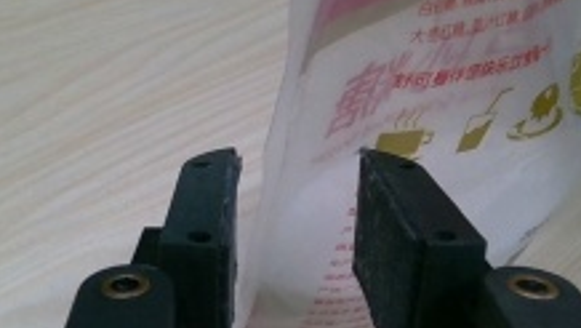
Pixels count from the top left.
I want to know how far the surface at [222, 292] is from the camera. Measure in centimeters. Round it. 8
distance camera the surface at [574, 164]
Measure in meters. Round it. 0.16
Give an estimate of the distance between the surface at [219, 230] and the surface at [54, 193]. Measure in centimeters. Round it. 17
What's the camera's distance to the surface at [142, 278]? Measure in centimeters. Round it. 7
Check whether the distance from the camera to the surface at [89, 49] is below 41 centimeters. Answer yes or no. yes
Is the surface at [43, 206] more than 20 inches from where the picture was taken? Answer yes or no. no
